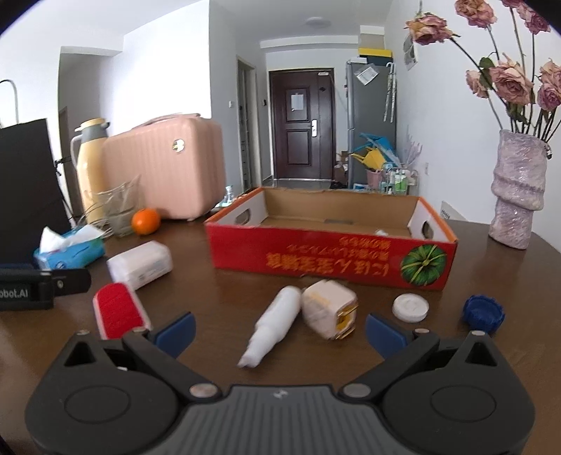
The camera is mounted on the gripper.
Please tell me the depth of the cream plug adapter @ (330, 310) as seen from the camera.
0.2 m

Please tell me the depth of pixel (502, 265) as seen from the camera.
0.3 m

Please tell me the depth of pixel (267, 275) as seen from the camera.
0.3 m

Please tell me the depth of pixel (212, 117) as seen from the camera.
2.5 m

